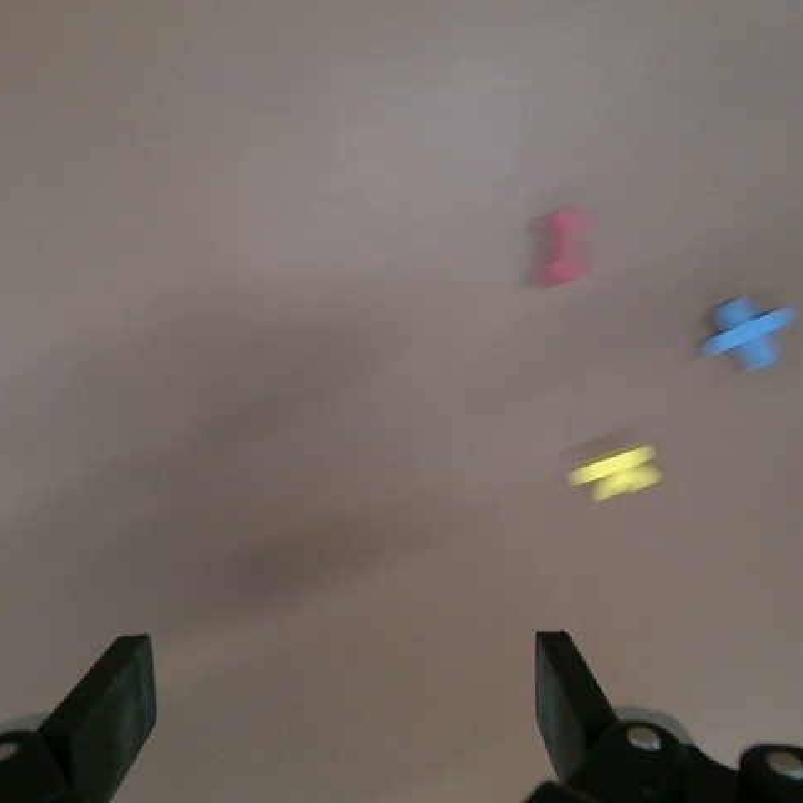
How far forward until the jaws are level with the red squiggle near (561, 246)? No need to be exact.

0.15 meters

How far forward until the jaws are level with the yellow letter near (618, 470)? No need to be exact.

0.16 meters

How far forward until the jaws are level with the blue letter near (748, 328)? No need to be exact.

0.16 meters

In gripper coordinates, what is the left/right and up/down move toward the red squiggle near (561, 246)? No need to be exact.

0.09 meters to the right and 0.12 meters up

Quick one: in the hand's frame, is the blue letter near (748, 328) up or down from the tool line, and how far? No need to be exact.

0.08 meters up

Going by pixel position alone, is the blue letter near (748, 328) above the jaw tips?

yes

